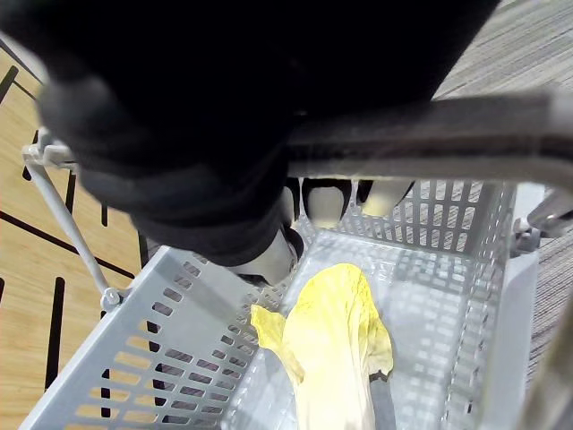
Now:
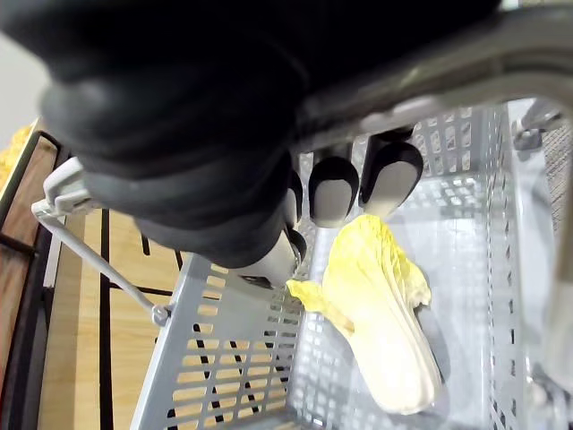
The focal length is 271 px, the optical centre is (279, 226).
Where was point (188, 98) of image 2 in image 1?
on the gripper
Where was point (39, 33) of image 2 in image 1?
on the gripper
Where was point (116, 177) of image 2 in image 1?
on the gripper
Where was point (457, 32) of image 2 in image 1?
on the gripper
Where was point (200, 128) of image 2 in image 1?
on the gripper
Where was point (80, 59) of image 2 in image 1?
on the gripper
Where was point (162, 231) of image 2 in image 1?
on the gripper
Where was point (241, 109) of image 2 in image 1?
on the gripper
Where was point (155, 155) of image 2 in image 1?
on the gripper
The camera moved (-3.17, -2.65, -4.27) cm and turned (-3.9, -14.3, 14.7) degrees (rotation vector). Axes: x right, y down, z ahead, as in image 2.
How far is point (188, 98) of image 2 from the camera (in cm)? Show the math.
In image 1: it moves with the camera, so can't triangulate
Depth ~ 4.4 cm
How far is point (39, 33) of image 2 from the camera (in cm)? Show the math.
In image 1: it moves with the camera, so can't triangulate
Depth ~ 3.7 cm
